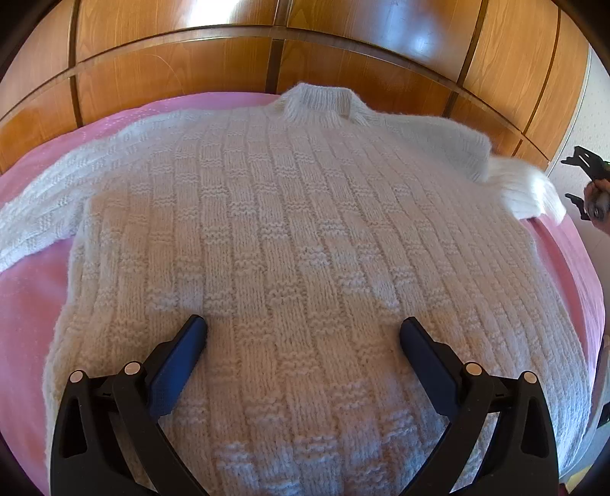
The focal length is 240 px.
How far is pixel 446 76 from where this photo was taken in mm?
305

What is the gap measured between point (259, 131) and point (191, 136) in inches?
2.68

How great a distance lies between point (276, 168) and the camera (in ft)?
0.53

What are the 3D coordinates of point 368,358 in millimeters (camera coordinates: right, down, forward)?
(28, 47, 94)

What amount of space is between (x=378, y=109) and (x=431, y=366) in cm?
44.1

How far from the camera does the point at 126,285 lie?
0.311 ft

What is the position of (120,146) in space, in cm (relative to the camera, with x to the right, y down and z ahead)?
(-18.4, -10.7, 16.0)

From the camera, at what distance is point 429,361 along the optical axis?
0.08 meters

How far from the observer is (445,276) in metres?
0.13

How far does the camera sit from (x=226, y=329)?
0.313ft

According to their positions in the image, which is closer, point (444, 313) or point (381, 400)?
point (381, 400)

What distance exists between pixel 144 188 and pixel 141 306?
93 mm

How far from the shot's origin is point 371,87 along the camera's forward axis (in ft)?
1.09

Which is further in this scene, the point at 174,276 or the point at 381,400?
the point at 174,276

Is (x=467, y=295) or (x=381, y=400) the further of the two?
(x=467, y=295)

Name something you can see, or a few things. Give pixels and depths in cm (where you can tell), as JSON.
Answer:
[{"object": "glossy wooden headboard", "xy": [267, 50]}, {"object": "pale wall", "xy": [595, 115]}, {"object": "white knitted sweater", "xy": [290, 237], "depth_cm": 12.3}, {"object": "pink bedspread", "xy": [27, 305]}]

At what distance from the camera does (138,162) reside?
0.15 m

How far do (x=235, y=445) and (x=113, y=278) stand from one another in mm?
102
